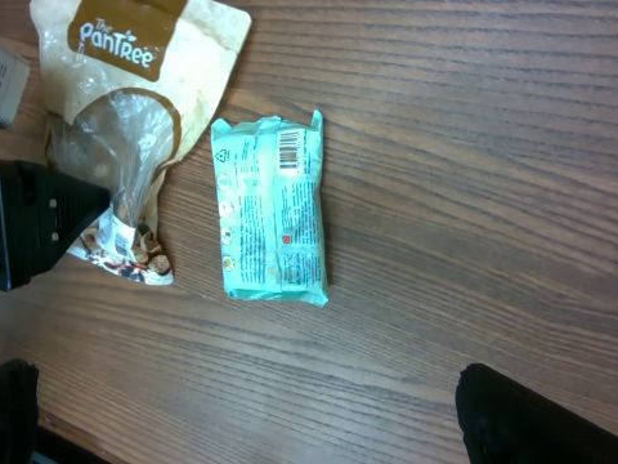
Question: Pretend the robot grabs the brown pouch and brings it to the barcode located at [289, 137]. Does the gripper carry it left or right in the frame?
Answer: right

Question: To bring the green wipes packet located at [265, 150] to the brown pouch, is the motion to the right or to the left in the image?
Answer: left

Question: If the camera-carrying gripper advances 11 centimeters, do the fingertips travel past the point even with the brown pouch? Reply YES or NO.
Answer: NO

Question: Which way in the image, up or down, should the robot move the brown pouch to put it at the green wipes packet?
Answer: down

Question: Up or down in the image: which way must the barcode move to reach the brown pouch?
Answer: up

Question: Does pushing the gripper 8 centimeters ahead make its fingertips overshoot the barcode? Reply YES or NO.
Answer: NO

